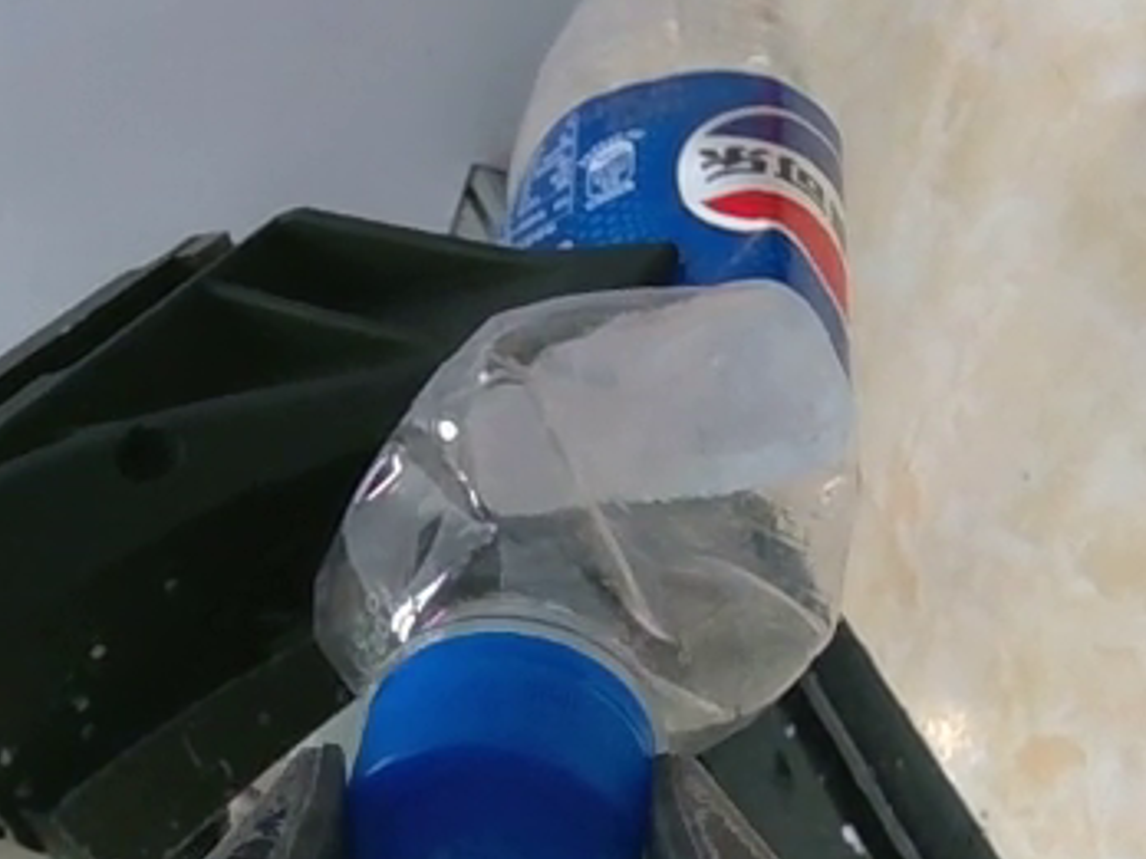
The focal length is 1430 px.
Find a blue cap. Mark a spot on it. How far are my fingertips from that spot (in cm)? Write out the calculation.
Where the fingertips would meet: pixel (509, 779), depth ≈ 14.9 cm
Blue cap: pixel (502, 768), depth ≈ 12.6 cm
Forward = object depth − fingertip depth = 12.6 − 14.9 = -2.3 cm
Right of the fingertips ≈ 0.0 cm
Down from the fingertips ≈ -0.4 cm
Total distance = √(forward² + right² + down²) = √((-2.3)² + 0.0² + (-0.4)²) = 2.3 cm
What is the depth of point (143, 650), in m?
0.223
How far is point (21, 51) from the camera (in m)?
0.682
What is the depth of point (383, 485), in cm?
16.7
